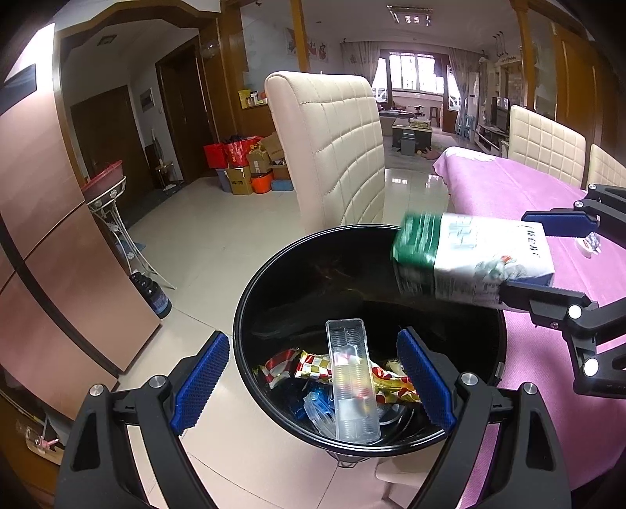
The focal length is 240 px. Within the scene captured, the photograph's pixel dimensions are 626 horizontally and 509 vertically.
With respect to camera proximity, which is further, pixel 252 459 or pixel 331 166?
pixel 252 459

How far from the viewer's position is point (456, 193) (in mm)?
387

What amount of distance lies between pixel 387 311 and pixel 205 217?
2207mm

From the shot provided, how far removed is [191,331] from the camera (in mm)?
1123

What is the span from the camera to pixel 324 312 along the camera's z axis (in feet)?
0.966

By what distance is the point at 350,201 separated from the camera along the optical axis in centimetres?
43.6

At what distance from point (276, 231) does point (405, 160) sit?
2.052 m

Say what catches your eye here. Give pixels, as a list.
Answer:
- clear plastic tray (352, 384)

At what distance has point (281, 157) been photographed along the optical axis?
2.100 meters

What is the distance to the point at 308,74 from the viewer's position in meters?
0.285

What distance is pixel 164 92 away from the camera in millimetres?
2084

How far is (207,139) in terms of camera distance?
289.1cm

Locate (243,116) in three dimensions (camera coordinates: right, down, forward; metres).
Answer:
(-0.729, -1.575, 2.091)

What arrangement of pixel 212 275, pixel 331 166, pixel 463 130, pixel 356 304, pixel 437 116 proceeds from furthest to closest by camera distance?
pixel 437 116 > pixel 463 130 > pixel 212 275 > pixel 331 166 > pixel 356 304

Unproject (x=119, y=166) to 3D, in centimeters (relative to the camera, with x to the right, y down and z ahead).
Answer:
(-105.1, -54.1, 90.0)

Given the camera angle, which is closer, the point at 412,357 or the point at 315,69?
the point at 412,357

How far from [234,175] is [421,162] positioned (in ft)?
7.379

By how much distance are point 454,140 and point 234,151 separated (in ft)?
13.187
